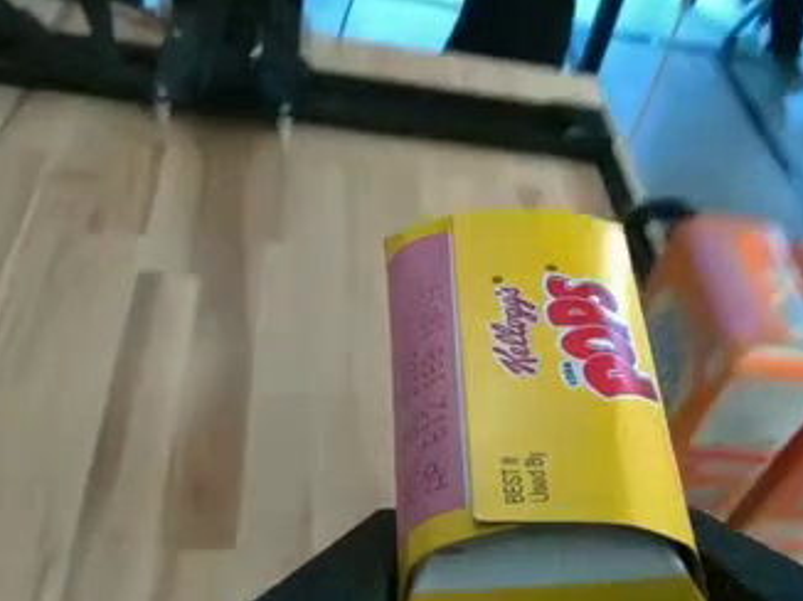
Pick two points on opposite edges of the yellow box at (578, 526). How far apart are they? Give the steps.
Actual size: about 3.2 cm
Endpoints: (400, 530), (688, 524)
Size in the image = sqrt((688 - 400)^2 + (530 - 524)^2) = 288 px
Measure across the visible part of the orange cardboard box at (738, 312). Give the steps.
Actual size: about 8.8 cm
Endpoints: (716, 217), (772, 460)
Size in the image = sqrt((772 - 716)^2 + (460 - 217)^2) = 249 px
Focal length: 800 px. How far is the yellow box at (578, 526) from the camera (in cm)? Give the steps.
Depth = focal length * actual size / size in the image = 800 * 3.2 / 288 = 8.9 cm
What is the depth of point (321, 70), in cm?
79.1
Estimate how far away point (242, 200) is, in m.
0.665
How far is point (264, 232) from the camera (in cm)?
64.4
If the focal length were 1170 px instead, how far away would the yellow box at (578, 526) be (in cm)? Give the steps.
Depth = focal length * actual size / size in the image = 1170 * 3.2 / 288 = 13.0 cm
